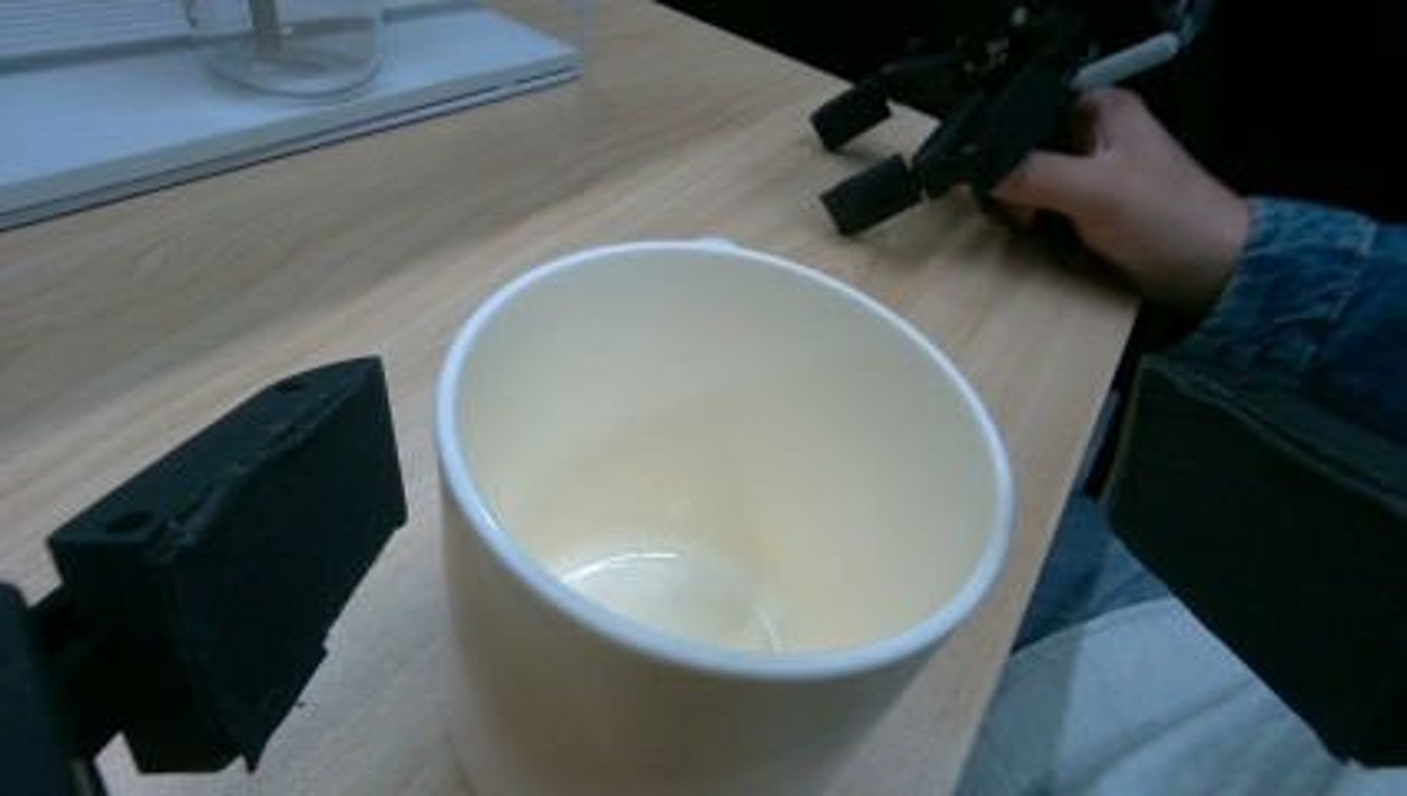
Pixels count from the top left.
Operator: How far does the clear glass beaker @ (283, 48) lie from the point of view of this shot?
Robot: It's roughly 277 mm from the lens.
